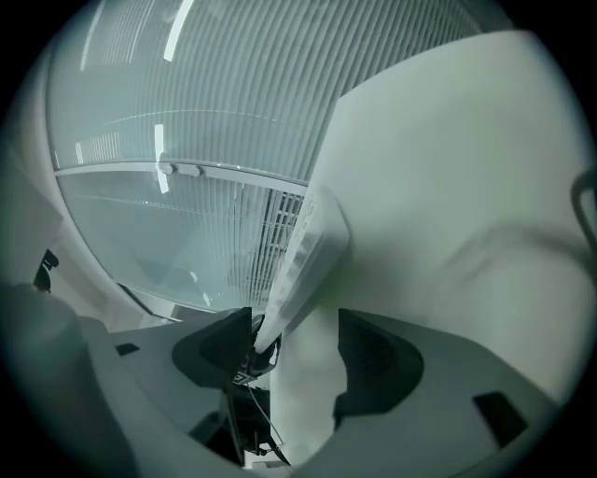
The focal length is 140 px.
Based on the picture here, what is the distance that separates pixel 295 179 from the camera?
38.1 centimetres

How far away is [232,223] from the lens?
1.561 feet

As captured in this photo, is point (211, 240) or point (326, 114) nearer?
point (326, 114)

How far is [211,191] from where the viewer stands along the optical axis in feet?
1.295

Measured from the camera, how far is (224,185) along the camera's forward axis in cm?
38.6

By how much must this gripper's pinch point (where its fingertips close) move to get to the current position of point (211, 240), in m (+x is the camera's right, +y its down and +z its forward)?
(-0.351, -0.045, 0.416)

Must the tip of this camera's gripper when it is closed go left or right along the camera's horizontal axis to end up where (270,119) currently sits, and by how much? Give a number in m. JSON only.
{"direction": "left", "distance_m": 0.062}

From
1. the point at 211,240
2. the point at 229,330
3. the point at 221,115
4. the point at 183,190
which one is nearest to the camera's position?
the point at 229,330

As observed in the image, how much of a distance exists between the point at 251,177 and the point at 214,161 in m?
0.119

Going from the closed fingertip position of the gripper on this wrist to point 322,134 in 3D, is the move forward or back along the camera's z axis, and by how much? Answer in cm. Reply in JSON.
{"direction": "forward", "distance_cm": 19.4}

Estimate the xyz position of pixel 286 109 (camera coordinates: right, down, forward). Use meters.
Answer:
(-0.028, -0.302, 0.262)

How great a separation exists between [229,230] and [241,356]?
19.51 inches

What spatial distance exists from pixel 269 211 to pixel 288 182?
0.393 ft

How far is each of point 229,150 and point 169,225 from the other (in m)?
0.420

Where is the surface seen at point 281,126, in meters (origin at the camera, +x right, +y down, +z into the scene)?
(-0.043, -0.272, 0.289)

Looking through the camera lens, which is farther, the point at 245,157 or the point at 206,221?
the point at 206,221

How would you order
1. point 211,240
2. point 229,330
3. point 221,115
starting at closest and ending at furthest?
1. point 229,330
2. point 221,115
3. point 211,240

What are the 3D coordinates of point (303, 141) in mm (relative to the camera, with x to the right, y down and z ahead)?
(12, -244, 314)

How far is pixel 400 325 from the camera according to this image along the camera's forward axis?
4.9 centimetres

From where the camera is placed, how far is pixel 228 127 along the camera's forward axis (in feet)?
0.914

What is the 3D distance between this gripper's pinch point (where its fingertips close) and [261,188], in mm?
373

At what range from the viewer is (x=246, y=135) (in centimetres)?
29.8

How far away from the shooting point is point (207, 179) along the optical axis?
36.8 cm

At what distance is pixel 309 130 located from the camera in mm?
295

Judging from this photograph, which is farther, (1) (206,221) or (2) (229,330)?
(1) (206,221)

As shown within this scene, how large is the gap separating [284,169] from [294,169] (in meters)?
0.028

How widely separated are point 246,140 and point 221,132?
0.237 ft
